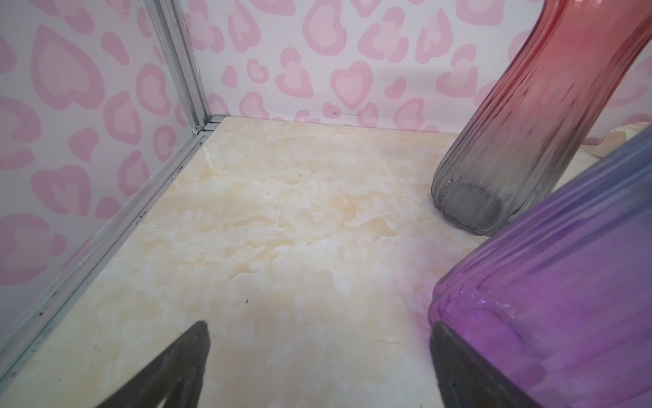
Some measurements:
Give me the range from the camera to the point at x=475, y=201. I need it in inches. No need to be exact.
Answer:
Maybe 9 in.
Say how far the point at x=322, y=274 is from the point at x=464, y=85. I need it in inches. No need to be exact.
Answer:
Around 15 in, point to point.
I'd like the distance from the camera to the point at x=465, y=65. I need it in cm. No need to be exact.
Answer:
The depth is 37 cm.
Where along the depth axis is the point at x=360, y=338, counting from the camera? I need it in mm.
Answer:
Depth: 181 mm.
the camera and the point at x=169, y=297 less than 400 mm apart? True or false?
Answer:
True.
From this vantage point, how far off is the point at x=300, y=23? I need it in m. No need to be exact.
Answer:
I'd estimate 0.35 m.
